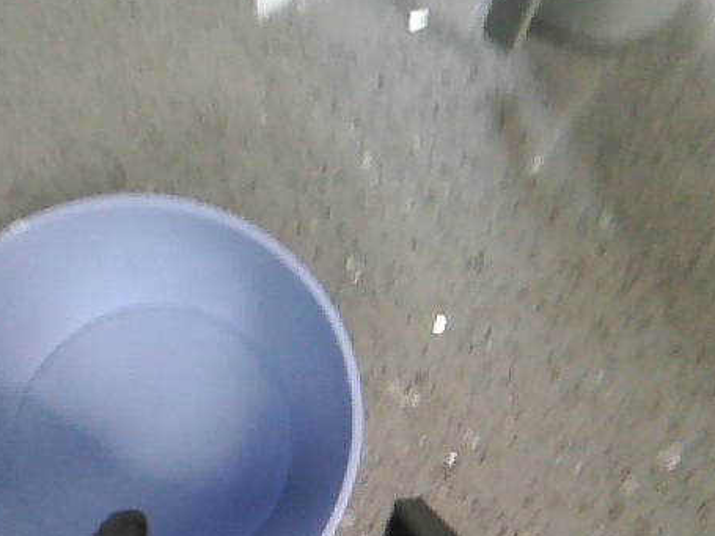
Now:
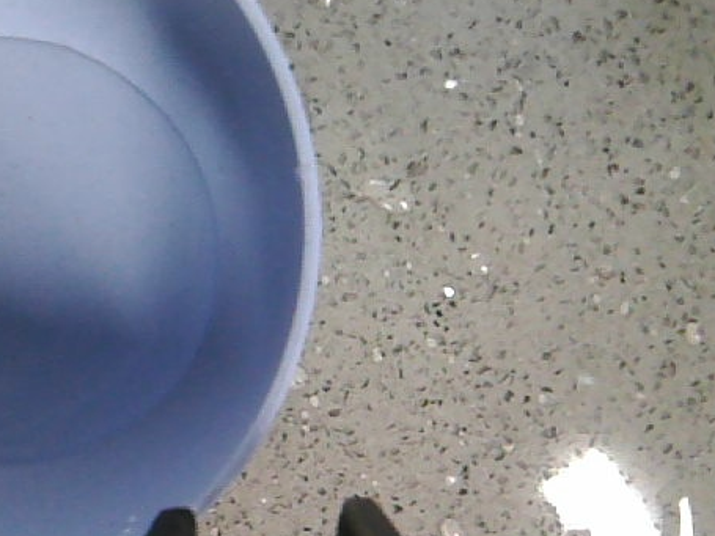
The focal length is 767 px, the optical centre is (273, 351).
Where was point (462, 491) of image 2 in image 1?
out of view
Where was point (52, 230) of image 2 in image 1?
[181, 421]
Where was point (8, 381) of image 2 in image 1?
hidden
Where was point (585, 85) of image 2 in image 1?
[529, 322]
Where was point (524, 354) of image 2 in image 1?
[508, 502]
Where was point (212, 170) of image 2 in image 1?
[288, 379]
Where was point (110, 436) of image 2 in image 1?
out of view
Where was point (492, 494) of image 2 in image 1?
out of view
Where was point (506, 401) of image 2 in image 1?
out of view
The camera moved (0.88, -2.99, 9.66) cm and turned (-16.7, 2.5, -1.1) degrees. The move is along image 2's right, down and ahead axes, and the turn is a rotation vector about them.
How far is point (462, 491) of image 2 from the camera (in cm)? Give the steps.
Match in image 1: out of view, so can't triangulate
Depth ≈ 21.5 cm
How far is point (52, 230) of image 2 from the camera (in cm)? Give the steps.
Match in image 1: (181, 421)
Lens distortion: small
Corrected for the turn = (181, 421) rotated by (16.7, -2.5, 1.1) degrees = (146, 193)
Disparity in x = 146 − 52 = 94 px
Pixels from centre = 146 − 273 = -127 px
Depth = (focal length × move right − pixels from centre × move ahead) / disparity = (767 × 0.88 − (-127) × 9.66) / 94 = (674.96 − (-1226.82)) / 94 = 1901.78 / 94 = 20.2 cm
